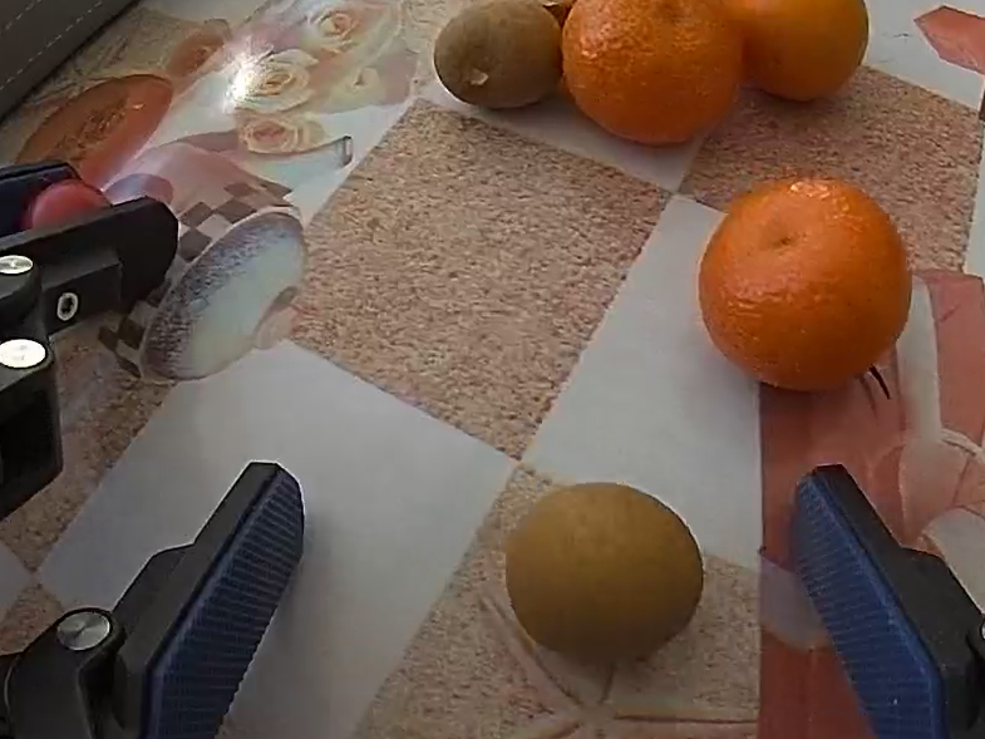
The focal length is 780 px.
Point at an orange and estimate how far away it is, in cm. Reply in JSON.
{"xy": [803, 279], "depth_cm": 11.1}
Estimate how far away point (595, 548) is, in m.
0.09
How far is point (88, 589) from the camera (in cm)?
10.7
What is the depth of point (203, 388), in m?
0.13
